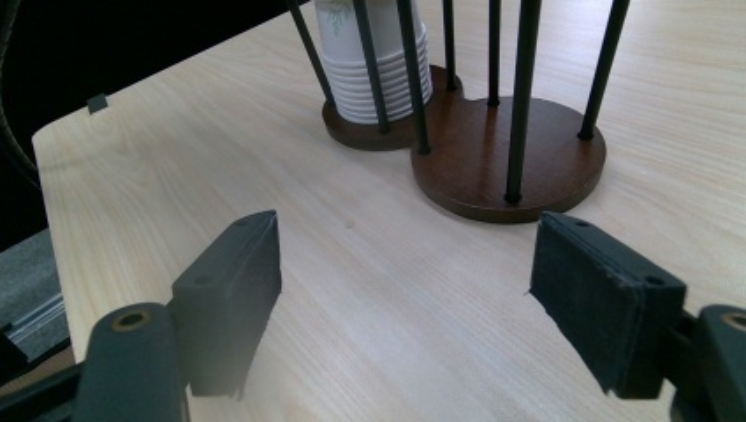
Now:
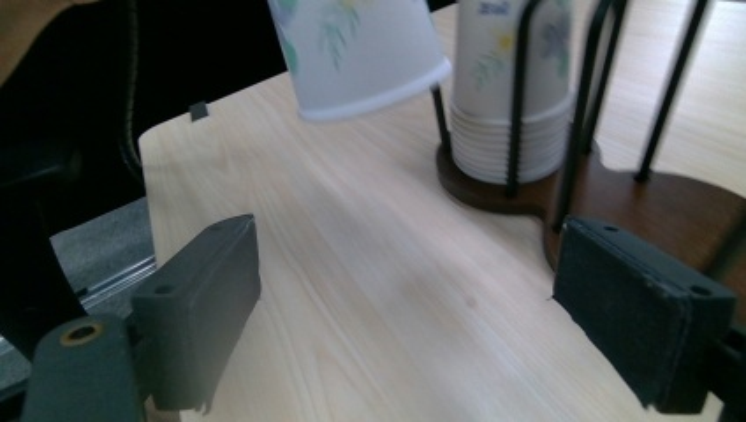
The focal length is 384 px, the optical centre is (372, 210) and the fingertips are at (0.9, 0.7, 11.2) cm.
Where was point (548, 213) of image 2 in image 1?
[414, 141]
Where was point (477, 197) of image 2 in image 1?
[359, 140]
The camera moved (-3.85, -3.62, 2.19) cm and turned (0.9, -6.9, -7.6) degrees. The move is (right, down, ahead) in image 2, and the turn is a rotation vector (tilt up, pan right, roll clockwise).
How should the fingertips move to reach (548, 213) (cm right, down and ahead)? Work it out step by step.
Same point in image 1: (414, 141)
Lens distortion: small
With the camera's turn undone = (414, 141) rotated by (-0.9, 6.9, 7.6) degrees = (470, 155)
Disparity in x = 470 - 548 = -78 px
Pixels from centre = 470 - 372 = 98 px
Depth = (focal length * move right - pixels from centre * move ahead) / disparity = (384 * (-3.85) - 98 * 2.19) / (-78) = (-1478.4 - 214.62) / (-78) = -1693.02 / (-78) = 21.7 cm
Right of the camera = (x - centre x) * depth / focal length = (548 - 372) * 21.7 / 384 = 9.9 cm
Down from the camera = (y - centre y) * depth / focal length = (213 - 210) * 21.7 / 384 = 0.2 cm
Offset = (right, down, depth) - fingertips = (9.9, 0.2, 21.7) - (0.9, 0.7, 11.2) = (9.0, -0.5, 10.5) cm
Between the fingers? no
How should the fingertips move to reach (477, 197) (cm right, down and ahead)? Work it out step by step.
Same point in image 1: (359, 140)
Lens distortion: small
With the camera's turn undone = (359, 140) rotated by (-0.9, 6.9, 7.6) degrees = (414, 148)
Disparity in x = 414 - 477 = -63 px
Pixels from centre = 414 - 372 = 42 px
Depth = (focal length * move right - pixels from centre * move ahead) / disparity = (384 * (-3.85) - 42 * 2.19) / (-63) = (-1478.4 - 91.98) / (-63) = -1570.38 / (-63) = 24.9 cm
Right of the camera = (x - centre x) * depth / focal length = (477 - 372) * 24.9 / 384 = 6.8 cm
Down from the camera = (y - centre y) * depth / focal length = (197 - 210) * 24.9 / 384 = -0.8 cm
Offset = (right, down, depth) - fingertips = (6.8, -0.8, 24.9) - (0.9, 0.7, 11.2) = (5.9, -1.5, 13.7) cm
Between the fingers? no
